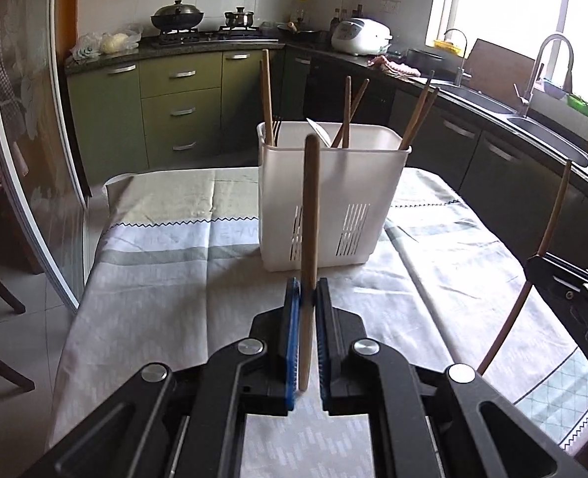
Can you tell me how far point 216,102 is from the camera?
160.4cm

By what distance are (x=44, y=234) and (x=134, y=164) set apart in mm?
989

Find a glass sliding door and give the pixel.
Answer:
(26, 111)

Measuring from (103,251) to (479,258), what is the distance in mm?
519

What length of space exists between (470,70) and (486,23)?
359mm

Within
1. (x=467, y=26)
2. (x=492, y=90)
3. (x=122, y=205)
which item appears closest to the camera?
(x=122, y=205)

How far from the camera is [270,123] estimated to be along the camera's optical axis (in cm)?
23.5

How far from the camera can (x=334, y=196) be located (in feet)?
0.942

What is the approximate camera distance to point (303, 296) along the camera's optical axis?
123 mm

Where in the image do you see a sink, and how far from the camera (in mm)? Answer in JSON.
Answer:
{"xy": [547, 136], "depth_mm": 870}

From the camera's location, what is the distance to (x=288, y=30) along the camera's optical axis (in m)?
1.587

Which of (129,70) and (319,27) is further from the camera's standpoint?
(319,27)

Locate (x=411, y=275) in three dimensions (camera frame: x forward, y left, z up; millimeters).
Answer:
(367, -148, -48)

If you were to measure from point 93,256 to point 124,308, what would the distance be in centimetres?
119.8

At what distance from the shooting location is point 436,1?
1.170 meters

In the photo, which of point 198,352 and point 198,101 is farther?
point 198,101

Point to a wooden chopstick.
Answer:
(309,236)

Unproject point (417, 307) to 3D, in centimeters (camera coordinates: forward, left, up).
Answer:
(32.5, -14.0, -8.1)

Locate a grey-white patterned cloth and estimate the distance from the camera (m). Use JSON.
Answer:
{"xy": [169, 285], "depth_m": 0.321}

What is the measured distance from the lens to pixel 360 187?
28.6cm

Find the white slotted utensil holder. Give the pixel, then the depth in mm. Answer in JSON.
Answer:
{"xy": [333, 201], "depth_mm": 292}

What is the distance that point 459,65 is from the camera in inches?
47.76
